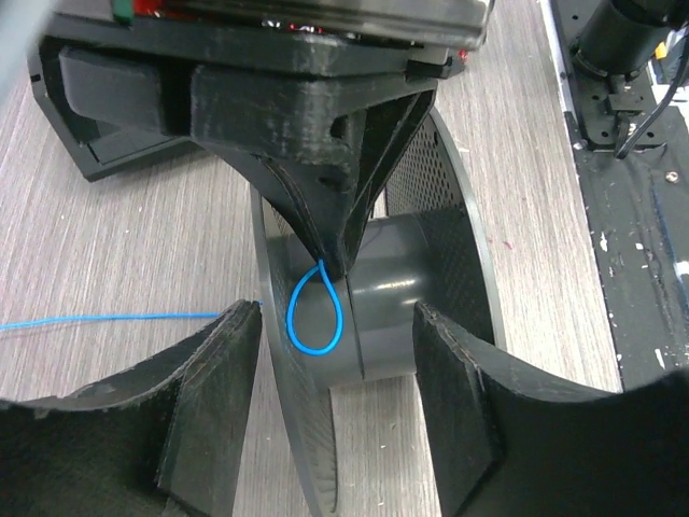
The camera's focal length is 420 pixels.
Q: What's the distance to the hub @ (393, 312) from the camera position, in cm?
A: 18.1 cm from the camera.
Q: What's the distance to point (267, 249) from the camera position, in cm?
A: 14.3 cm from the camera.
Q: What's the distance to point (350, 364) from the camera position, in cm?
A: 18.5 cm from the camera.
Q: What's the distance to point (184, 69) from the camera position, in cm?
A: 7.0 cm from the camera.
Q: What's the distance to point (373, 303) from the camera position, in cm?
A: 18.0 cm from the camera.
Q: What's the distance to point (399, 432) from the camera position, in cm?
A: 28.8 cm from the camera.
